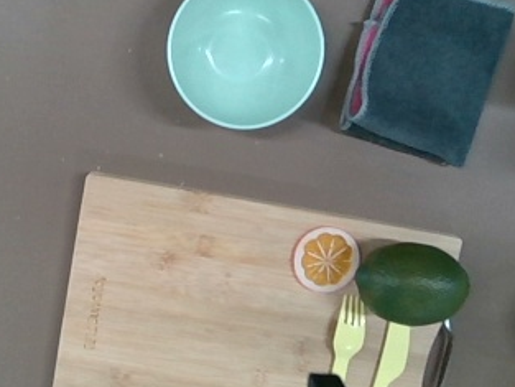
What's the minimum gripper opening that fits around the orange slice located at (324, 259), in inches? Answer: 2.3 inches
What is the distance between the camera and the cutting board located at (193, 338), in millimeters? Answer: 560 millimeters
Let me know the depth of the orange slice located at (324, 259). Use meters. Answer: 0.545 meters
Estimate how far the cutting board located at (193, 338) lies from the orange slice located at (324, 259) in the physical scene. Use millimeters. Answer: 134 millimeters
